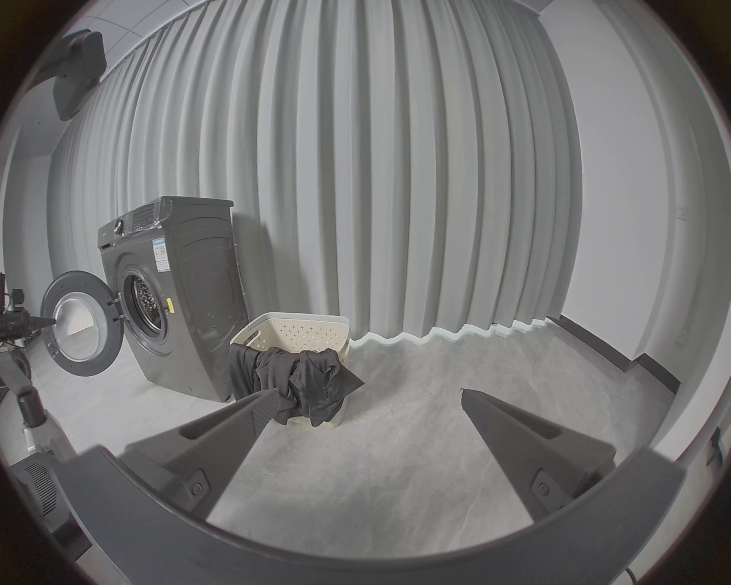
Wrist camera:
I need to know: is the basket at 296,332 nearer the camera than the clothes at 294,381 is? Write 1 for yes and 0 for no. 0
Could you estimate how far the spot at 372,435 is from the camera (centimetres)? 60.8 cm
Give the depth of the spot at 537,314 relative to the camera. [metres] 1.220 m
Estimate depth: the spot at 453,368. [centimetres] 92.3 cm
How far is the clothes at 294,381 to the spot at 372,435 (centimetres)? 37.3 cm
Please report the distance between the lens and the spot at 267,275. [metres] 1.078 m
